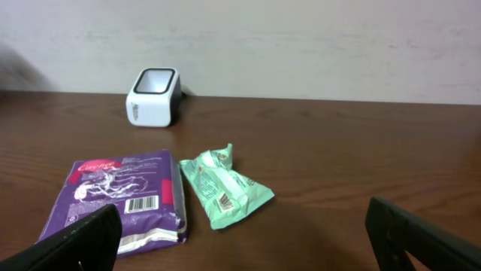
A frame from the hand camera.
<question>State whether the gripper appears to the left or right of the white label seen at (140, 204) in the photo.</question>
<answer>Right</answer>
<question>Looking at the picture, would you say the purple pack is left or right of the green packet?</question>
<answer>Left</answer>
